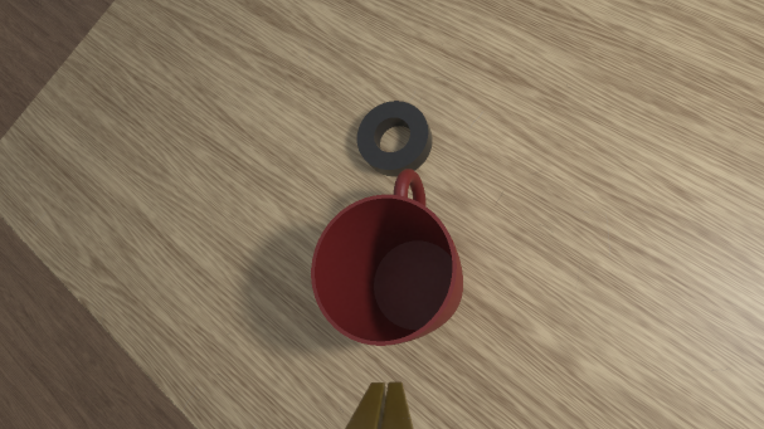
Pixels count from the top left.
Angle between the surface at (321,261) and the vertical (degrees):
4
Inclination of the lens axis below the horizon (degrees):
69
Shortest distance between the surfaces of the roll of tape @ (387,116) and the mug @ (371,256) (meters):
0.033
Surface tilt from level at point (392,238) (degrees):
83
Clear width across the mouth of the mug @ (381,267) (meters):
0.089
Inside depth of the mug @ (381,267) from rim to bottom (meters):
0.102
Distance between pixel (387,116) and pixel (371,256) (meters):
0.122
